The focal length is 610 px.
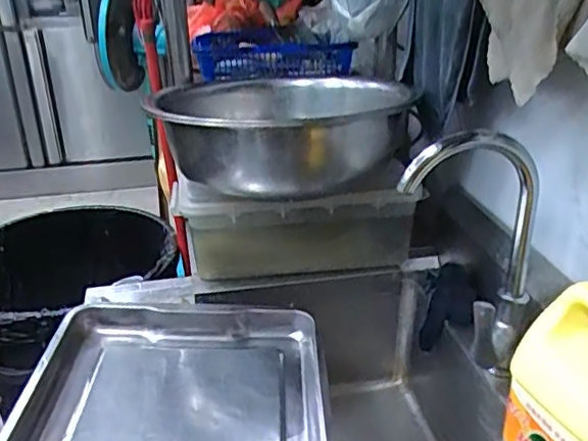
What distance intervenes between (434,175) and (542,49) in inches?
16.61

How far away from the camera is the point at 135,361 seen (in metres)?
0.918

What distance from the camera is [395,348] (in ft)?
3.963

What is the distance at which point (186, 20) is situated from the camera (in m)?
1.374

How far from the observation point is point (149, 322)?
3.211 ft

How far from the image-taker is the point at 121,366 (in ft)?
2.963

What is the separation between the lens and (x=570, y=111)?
85.0 centimetres

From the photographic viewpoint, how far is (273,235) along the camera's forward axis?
1.086 metres

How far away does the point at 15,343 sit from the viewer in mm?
1165

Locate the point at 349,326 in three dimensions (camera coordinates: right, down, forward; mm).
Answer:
(108, 204, 1184)

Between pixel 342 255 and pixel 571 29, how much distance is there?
1.822ft

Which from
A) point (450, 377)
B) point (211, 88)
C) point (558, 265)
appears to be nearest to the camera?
point (558, 265)

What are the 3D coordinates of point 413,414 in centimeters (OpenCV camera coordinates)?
(22.9, 37.2, 117.0)

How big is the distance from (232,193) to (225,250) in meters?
0.145

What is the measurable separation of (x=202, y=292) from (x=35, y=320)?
1.079ft

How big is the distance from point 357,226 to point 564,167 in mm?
362

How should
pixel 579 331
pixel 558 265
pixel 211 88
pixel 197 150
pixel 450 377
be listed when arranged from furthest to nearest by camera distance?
pixel 211 88
pixel 450 377
pixel 197 150
pixel 558 265
pixel 579 331

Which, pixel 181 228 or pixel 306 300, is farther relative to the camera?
pixel 181 228

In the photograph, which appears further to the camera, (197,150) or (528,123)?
(197,150)

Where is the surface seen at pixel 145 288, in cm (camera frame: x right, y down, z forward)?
(-26.7, 12.2, 110.1)

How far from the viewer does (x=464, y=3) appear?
2.990 ft

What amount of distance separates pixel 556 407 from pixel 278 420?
382mm
